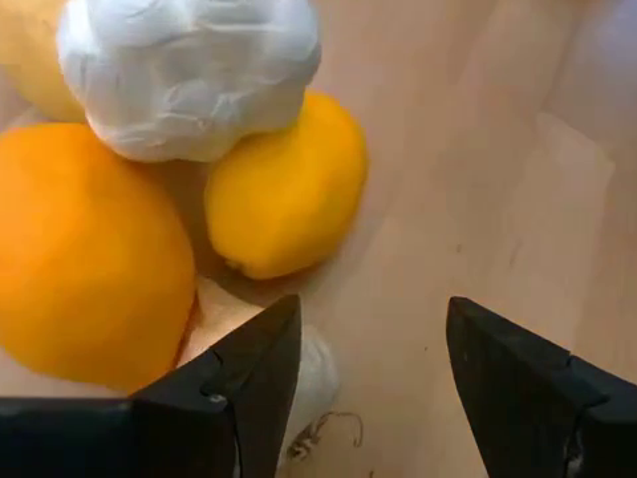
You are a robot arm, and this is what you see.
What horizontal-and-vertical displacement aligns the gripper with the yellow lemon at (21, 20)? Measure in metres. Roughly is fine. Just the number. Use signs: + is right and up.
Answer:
-0.09, +0.07
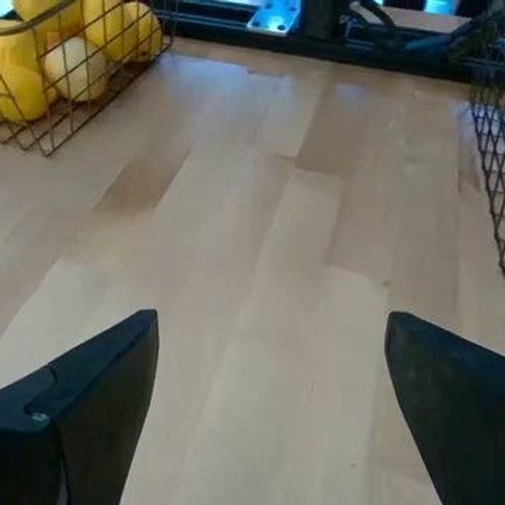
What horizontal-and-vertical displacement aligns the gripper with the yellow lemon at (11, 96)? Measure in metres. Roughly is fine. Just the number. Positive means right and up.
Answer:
-0.19, +0.05
